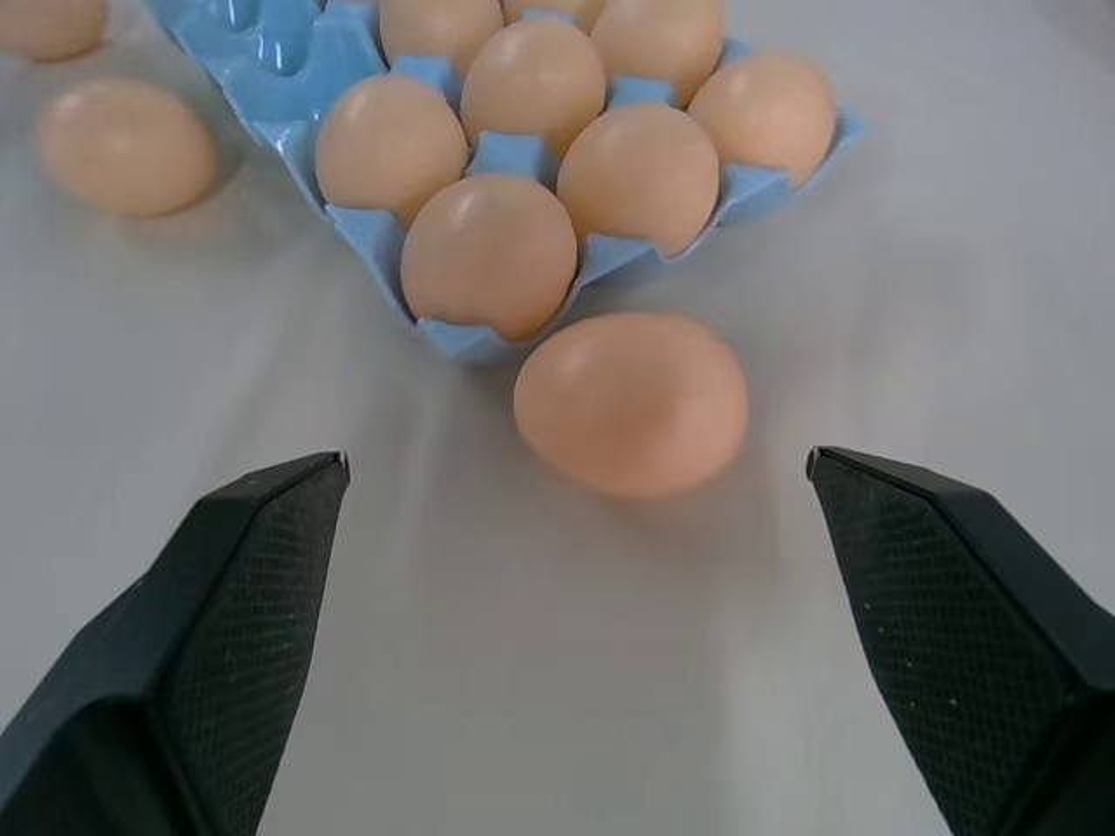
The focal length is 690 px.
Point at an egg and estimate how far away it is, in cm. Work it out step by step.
Pixel: (490, 251)
Edge pixels: (411, 233), (573, 273)
Span in pixels = √((573 − 411)² + (273 − 233)²) = 167 px
Actual span ≈ 4.1 cm
Distance from the camera = focal length × actual span ÷ span in pixels = 690 × 4.1 ÷ 167 = 16.9 cm
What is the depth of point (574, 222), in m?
0.187
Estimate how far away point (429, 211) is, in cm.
17.0
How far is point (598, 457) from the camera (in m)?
0.154
